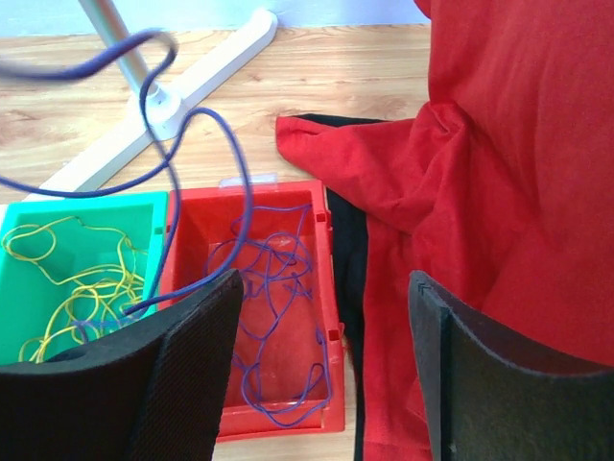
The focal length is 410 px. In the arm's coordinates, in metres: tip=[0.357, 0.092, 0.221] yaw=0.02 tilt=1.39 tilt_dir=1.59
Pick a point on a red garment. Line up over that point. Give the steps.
Red garment: pixel (556, 191)
Going straight down, the gripper lands at: (332, 361)
Gap right in the image ≈ 0.133 m
Gap up in the image ≈ 0.082 m
Image right, in the arm's axes = (cos(yaw), sin(yaw)) = (cos(0.02), sin(0.02)) = (1.000, 0.020)
Image up, in the arm's axes = (-sin(yaw), cos(yaw)) = (-0.020, 1.000)
Move = gap right × image right + gap up × image up = 0.133 × (1.000, 0.020) + 0.082 × (-0.020, 1.000) = (0.131, 0.085) m
Target = tip + move = (0.357, 0.092) + (0.131, 0.085) = (0.488, 0.177) m
Distance to move = √(0.131² + 0.085²) = 0.156 m
Lined up already (within 0.02 m)? 0.156 ≥ 0.02, so no
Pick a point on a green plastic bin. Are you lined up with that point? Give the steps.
Green plastic bin: pixel (19, 298)
Going straight down, the gripper lands at: (332, 361)
Gap right in the image ≈ -0.228 m
Gap up in the image ≈ 0.047 m
Image right, in the arm's axes = (cos(yaw), sin(yaw)) = (cos(0.02), sin(0.02)) = (1.000, 0.020)
Image up, in the arm's axes = (-sin(yaw), cos(yaw)) = (-0.020, 1.000)
Move = gap right × image right + gap up × image up = -0.228 × (1.000, 0.020) + 0.047 × (-0.020, 1.000) = (-0.229, 0.042) m
Target = tip + move = (0.357, 0.092) + (-0.229, 0.042) = (0.128, 0.134) m
Distance to move = √((-0.229)² + 0.042²) = 0.233 m
Lined up (within 0.02 m)? 0.233 ≥ 0.02, so no
